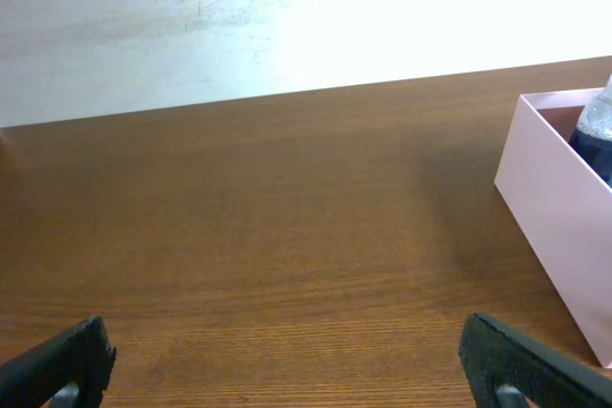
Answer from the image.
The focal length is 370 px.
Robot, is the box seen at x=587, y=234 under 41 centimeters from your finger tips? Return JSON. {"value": true}
